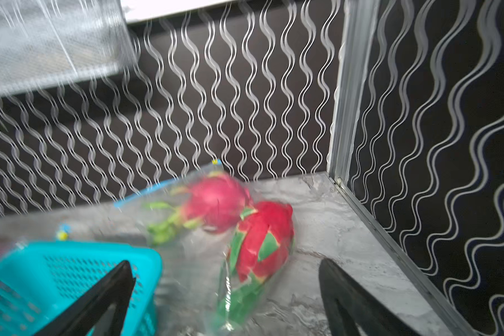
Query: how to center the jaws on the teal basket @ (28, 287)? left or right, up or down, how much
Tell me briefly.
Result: 31.9 centimeters to the left and 21.0 centimeters down.
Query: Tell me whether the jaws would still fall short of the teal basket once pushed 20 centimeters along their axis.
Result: no
